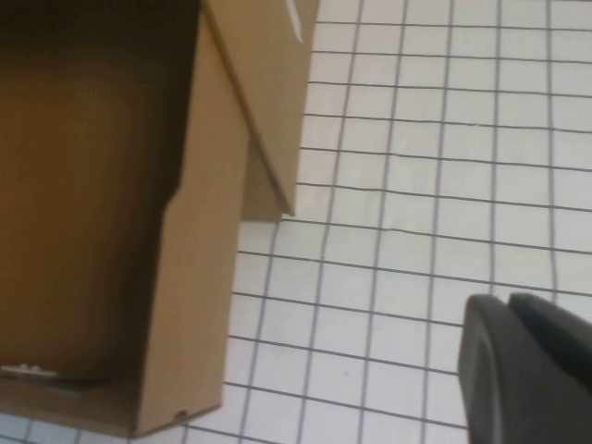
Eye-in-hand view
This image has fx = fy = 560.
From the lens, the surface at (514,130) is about 52.7 cm away.
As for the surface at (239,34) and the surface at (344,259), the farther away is the surface at (344,259).
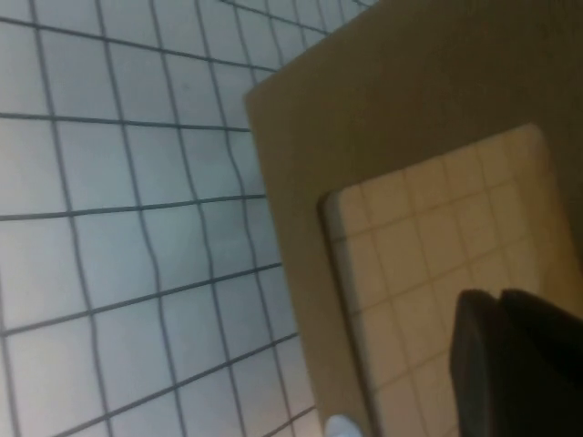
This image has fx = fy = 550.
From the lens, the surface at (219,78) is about 39.0 cm away.
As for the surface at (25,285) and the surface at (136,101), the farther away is the surface at (136,101).
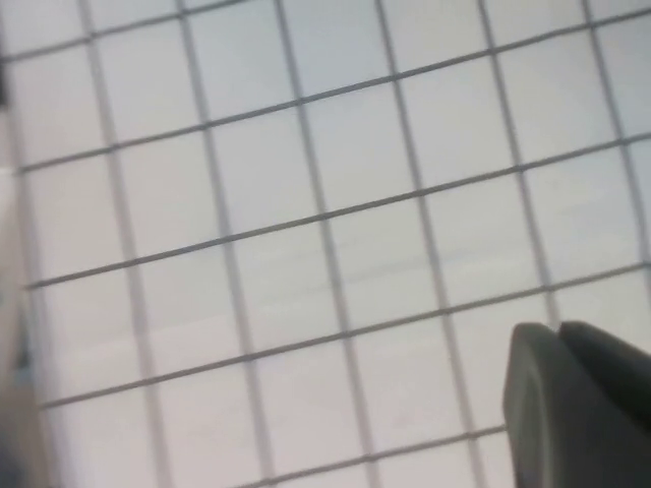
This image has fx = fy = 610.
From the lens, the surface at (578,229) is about 45.7 cm away.
